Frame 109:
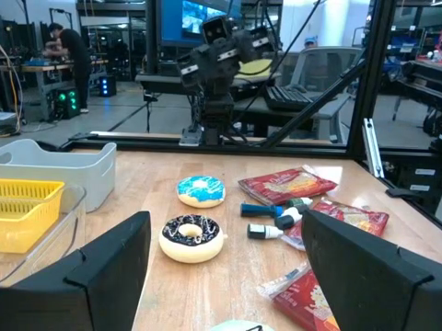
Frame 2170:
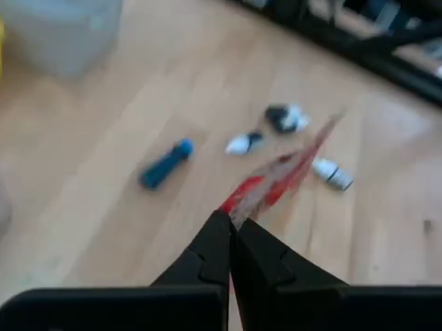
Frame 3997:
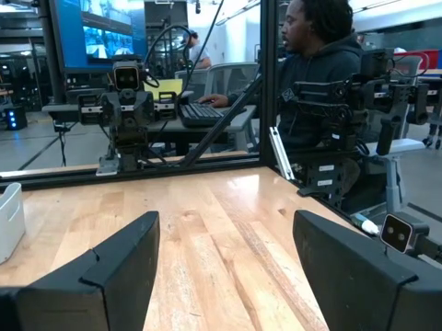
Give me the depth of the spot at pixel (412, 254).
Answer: 16.2 inches
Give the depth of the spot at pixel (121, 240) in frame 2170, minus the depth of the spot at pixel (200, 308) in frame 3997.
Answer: -3.1 inches
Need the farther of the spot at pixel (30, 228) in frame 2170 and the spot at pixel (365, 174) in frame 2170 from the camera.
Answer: The spot at pixel (365, 174) in frame 2170
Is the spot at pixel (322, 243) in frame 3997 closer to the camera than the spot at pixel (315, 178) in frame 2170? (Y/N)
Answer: Y
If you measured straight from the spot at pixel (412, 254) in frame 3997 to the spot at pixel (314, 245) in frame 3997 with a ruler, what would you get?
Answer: 15.8 inches
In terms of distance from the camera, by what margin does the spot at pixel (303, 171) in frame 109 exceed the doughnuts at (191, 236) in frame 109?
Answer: 9.3 inches
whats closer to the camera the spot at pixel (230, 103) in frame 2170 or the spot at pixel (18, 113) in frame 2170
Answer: The spot at pixel (18, 113) in frame 2170
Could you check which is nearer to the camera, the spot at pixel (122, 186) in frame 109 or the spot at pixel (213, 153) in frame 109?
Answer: The spot at pixel (122, 186) in frame 109
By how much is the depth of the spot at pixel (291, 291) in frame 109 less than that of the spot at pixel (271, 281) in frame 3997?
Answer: 2.1 inches
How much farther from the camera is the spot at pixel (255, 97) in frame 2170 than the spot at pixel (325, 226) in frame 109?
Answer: 12.2 inches
